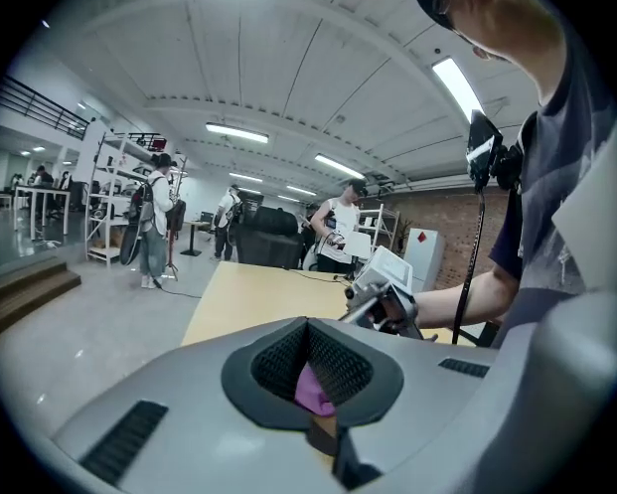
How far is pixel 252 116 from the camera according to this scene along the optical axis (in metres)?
1.959

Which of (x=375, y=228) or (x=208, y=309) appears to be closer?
(x=208, y=309)

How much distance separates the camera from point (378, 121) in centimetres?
179.0

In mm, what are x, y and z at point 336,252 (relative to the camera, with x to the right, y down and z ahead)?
(237, 51, 1264)

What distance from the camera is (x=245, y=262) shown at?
0.969m

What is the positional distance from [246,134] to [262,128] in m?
0.325

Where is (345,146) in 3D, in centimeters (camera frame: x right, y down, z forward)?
(73.9, -199.3, 260.8)

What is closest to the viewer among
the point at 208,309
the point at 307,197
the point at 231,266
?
the point at 208,309

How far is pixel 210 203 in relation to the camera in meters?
4.646

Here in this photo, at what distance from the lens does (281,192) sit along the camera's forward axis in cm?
518.3

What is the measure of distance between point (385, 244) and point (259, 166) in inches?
177.12

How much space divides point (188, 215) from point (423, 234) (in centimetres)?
661.3

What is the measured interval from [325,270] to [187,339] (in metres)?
1.116

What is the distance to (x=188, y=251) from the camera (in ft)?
9.486

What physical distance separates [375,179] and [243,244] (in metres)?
4.015

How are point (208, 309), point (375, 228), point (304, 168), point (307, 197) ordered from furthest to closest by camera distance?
point (307, 197) → point (304, 168) → point (375, 228) → point (208, 309)

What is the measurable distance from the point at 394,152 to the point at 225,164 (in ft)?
16.900

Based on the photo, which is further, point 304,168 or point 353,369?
point 304,168

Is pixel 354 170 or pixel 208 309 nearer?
pixel 208 309

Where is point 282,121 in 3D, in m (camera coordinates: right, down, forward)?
(-0.438, -2.188, 2.135)

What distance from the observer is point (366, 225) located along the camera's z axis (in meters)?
3.796

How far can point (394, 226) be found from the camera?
3452 millimetres

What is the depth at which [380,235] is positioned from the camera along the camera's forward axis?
3877 mm
